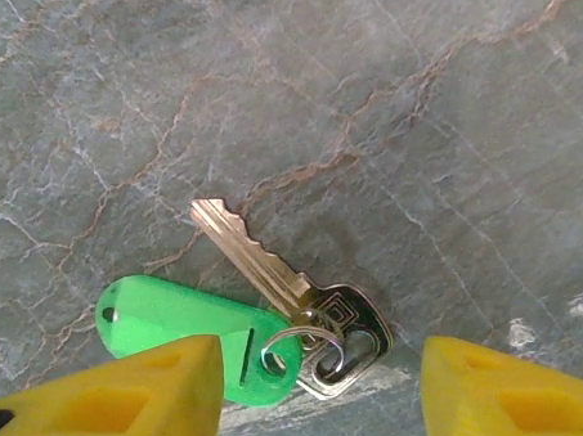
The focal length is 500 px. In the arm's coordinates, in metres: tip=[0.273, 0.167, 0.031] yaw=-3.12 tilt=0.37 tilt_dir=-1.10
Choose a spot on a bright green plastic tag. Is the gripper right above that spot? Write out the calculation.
Bright green plastic tag: at (175, 326)
Going straight down, the gripper lands at: (334, 326)
Error right in the image ≈ -0.034 m
Error up in the image ≈ 0.000 m
Image right, in the arm's axes = (cos(yaw), sin(yaw)) = (cos(-3.12), sin(-3.12)) = (-1.000, -0.022)
Image up, in the arm's axes = (-sin(yaw), cos(yaw)) = (0.022, -1.000)
Move = error right × image right + error up × image up = -0.034 × (-1.000, -0.022) + 0.000 × (0.022, -1.000) = (0.034, 0.001) m
Target = tip + move = (0.273, 0.167) + (0.034, 0.001) = (0.307, 0.168) m
Distance to move = √(0.034² + 0.001²) = 0.034 m
Lined up (within 0.02 m)? 0.034 ≥ 0.02, so no
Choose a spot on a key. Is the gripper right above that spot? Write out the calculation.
Key: at (278, 277)
Going straight down, the gripper lands at: (334, 326)
Error right in the image ≈ -0.013 m
Error up in the image ≈ 0.010 m
Image right, in the arm's axes = (cos(yaw), sin(yaw)) = (cos(-3.12), sin(-3.12)) = (-1.000, -0.022)
Image up, in the arm's axes = (-sin(yaw), cos(yaw)) = (0.022, -1.000)
Move = error right × image right + error up × image up = -0.013 × (-1.000, -0.022) + 0.010 × (0.022, -1.000) = (0.013, -0.010) m
Target = tip + move = (0.273, 0.167) + (0.013, -0.010) = (0.286, 0.157) m
Distance to move = √(0.013² + (-0.010)²) = 0.016 m
Lined up (within 0.02 m)? 0.016 < 0.02, so yes
